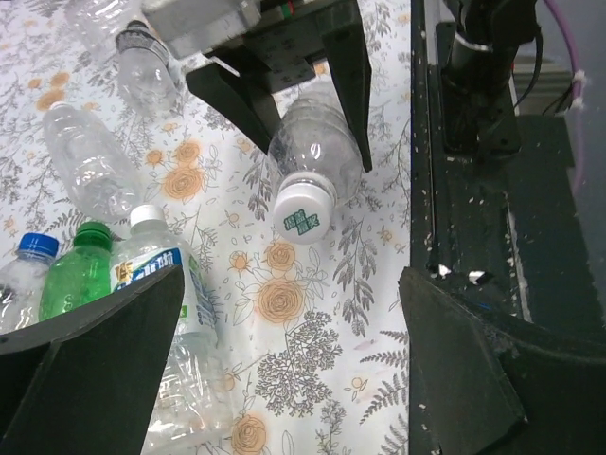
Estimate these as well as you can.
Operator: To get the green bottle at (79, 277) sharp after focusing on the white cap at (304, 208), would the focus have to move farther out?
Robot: yes
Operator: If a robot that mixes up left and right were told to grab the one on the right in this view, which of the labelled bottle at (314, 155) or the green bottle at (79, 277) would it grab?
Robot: the green bottle
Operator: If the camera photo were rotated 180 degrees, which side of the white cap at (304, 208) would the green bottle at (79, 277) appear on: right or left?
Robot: right
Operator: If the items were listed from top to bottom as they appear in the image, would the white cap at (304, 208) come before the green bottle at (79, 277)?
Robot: yes
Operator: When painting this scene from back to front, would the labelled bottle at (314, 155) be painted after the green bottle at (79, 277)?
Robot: yes
